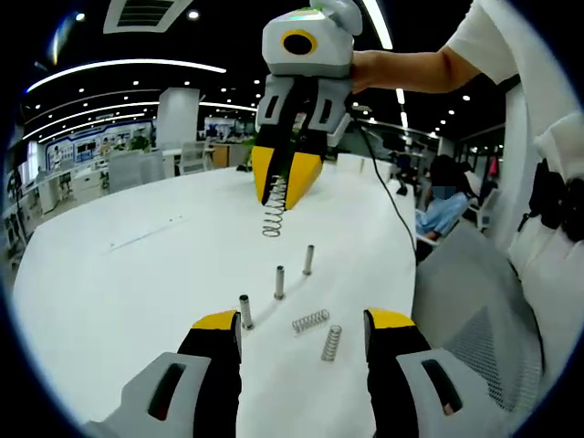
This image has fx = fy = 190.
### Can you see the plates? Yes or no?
No.

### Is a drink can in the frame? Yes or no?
No.

### Point to any pins, then give the depth in metres. If it isn't there, say not visible.
280,283, 0.274 m

